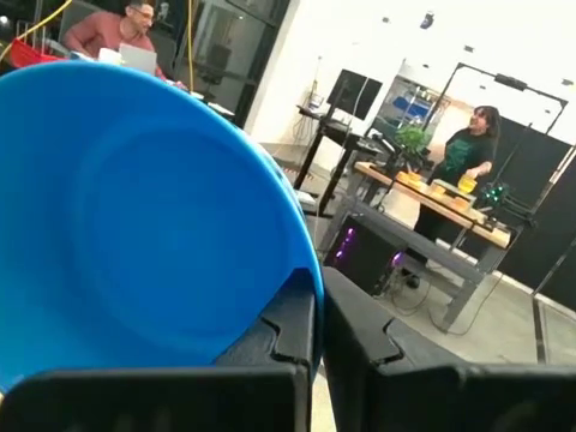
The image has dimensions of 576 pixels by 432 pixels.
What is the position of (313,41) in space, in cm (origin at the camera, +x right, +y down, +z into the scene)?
(31.5, -213.9, 477.0)

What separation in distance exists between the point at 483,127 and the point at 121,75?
12.533 feet

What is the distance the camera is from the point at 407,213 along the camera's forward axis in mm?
3794

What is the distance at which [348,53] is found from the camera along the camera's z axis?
15.841ft

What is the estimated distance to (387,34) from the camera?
4.648 m

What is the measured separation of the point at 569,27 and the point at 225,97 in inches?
150.26

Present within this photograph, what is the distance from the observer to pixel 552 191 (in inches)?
179.03

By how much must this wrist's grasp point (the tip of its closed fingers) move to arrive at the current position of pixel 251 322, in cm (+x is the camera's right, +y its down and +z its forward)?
(-2.2, 2.1, 3.7)

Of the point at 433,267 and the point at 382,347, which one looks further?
the point at 433,267

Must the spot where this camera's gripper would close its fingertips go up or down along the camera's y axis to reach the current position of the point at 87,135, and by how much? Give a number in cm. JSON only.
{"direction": "up", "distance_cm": 4.6}

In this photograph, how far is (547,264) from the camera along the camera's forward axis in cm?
469.6

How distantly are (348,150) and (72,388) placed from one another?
12.863 ft

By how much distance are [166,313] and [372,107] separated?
160.52 inches

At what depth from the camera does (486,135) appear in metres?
3.431

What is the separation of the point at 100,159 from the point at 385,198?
149.30 inches

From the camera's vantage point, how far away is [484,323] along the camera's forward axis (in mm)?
3595

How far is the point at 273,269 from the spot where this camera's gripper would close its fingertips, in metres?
0.032

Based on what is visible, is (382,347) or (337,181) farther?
(337,181)

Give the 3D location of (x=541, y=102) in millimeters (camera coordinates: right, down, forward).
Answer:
(2715, -1215, 4180)

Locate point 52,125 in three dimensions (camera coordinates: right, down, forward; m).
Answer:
(-0.074, -0.028, 0.120)

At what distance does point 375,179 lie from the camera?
3546 mm

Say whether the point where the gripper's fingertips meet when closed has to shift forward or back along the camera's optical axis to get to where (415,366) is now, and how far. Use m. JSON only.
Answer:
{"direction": "back", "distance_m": 0.053}

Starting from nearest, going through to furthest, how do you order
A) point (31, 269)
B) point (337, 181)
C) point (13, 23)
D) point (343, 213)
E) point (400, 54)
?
point (31, 269) < point (13, 23) < point (343, 213) < point (337, 181) < point (400, 54)

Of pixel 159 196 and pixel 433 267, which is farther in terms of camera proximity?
pixel 433 267

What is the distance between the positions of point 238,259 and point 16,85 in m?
0.086

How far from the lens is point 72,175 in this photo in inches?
5.41

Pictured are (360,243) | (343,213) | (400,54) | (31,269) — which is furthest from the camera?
(400,54)
